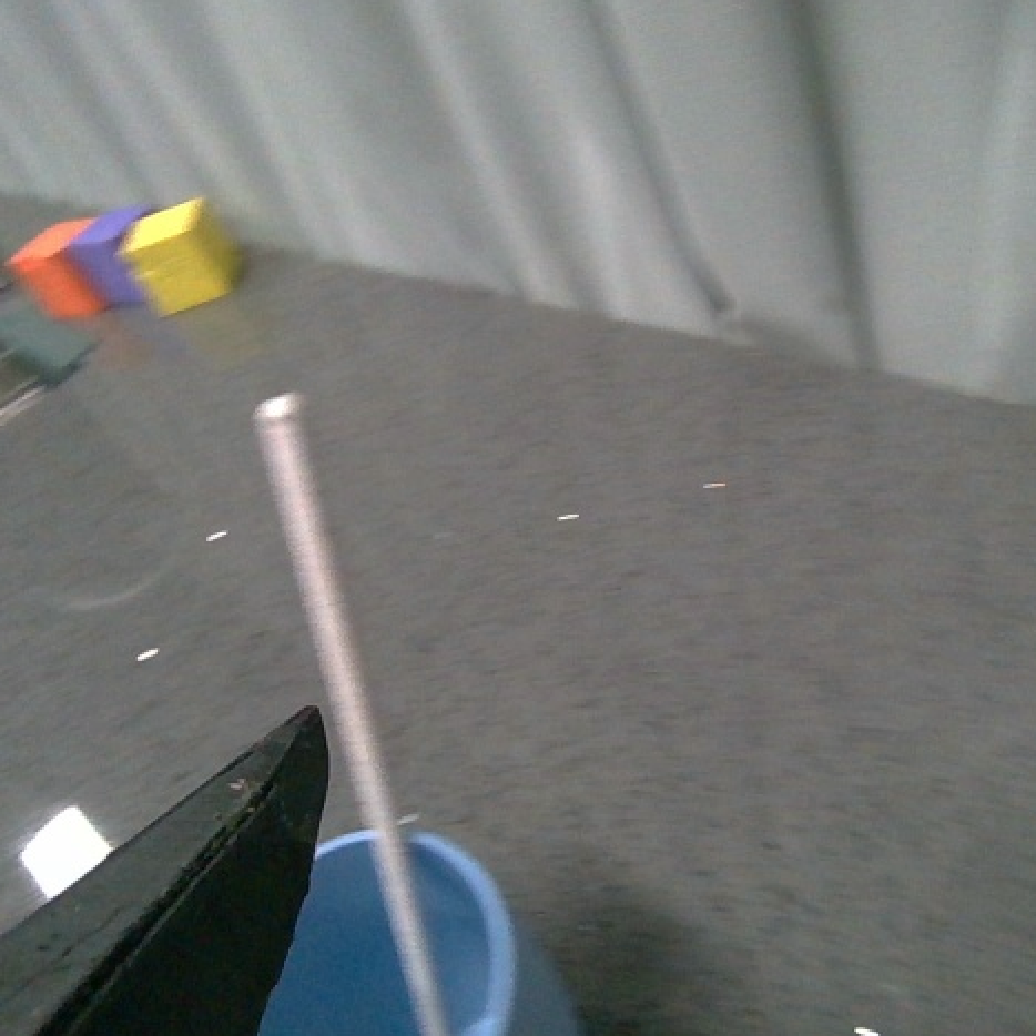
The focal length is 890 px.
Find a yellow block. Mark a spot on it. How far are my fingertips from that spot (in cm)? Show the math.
Where the fingertips would meet: at (673, 732), depth ≈ 10.0 cm
Yellow block: at (183, 258), depth ≈ 72.0 cm
Forward = object depth - fingertip depth = 72.0 - 10.0 = 62.0 cm
Right of the fingertips ≈ -35.4 cm
Down from the fingertips ≈ -24.9 cm
Total distance = sqrt(forward^2 + right^2 + down^2) = sqrt(62.0^2 + (-35.4)^2 + (-24.9)^2) = 75.6 cm
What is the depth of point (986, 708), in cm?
30.9
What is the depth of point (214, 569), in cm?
49.5
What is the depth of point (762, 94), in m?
0.371
